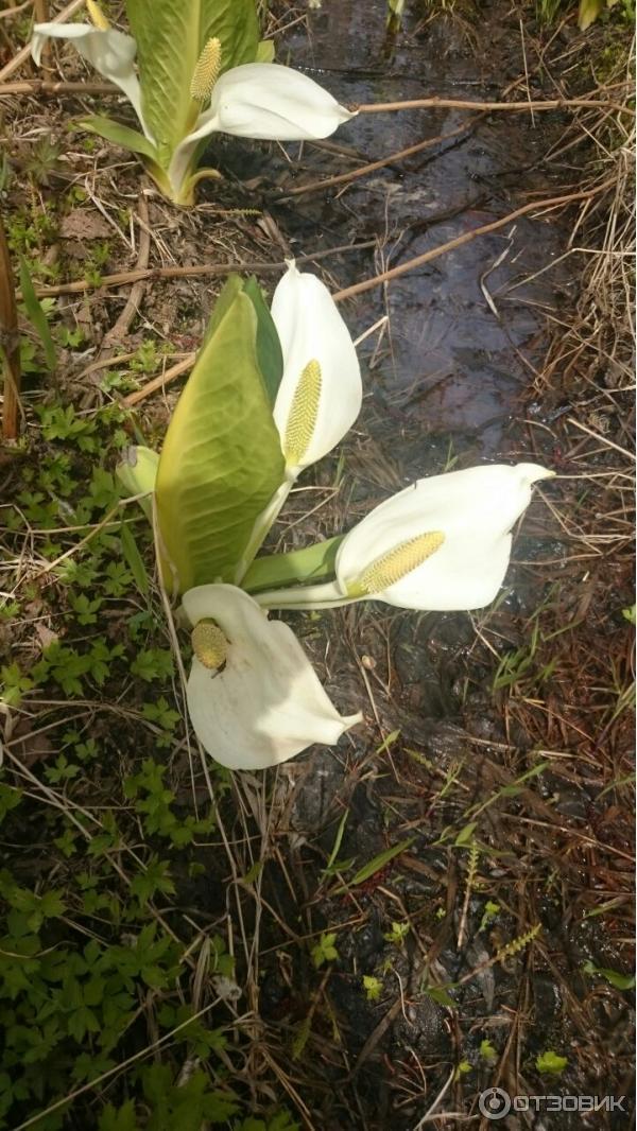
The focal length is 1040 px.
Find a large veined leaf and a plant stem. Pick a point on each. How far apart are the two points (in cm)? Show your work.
Large veined leaf: pixel (217, 458), depth ≈ 71.7 cm
Plant stem: pixel (262, 529), depth ≈ 83.8 cm
Offset in the image plane ≈ 5.2 cm
Depth offset = 83.8 − 71.7 = 12.1 cm
Total distance = √(offset in the image plane² + depth offset²) = √(5.2² + 12.1²) = 13.2 cm
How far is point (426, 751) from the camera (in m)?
0.943
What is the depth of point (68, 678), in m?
0.808
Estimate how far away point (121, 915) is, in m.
0.756
